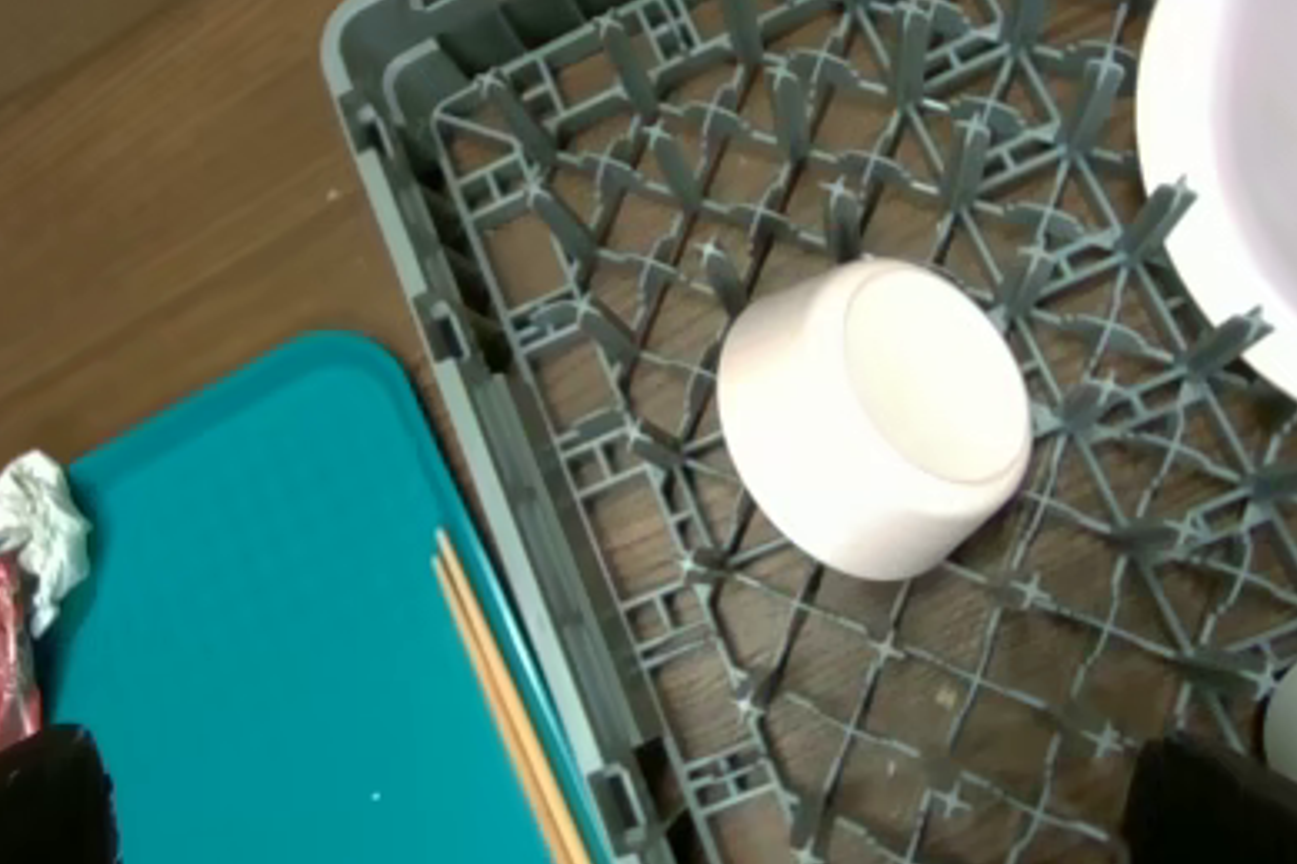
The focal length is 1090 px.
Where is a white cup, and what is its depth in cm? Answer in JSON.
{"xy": [871, 378], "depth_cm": 35.9}
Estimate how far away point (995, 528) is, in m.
0.446
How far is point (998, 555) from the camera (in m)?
0.444
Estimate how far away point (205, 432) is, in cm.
55.0
